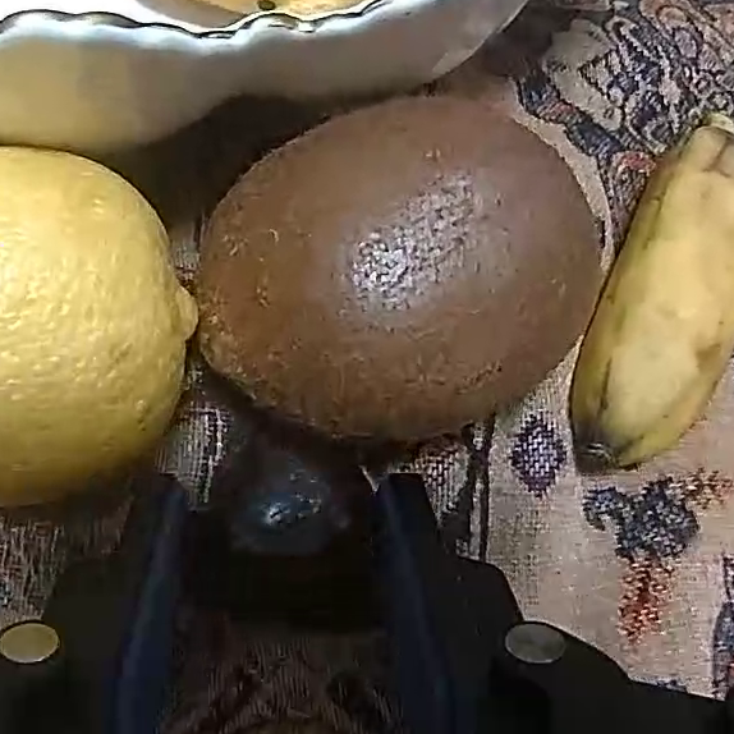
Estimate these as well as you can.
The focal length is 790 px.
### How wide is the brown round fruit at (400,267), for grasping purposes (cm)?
6.1

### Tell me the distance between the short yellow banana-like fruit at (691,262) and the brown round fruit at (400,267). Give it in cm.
6.4

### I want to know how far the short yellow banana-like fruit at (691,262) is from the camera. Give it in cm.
13.0

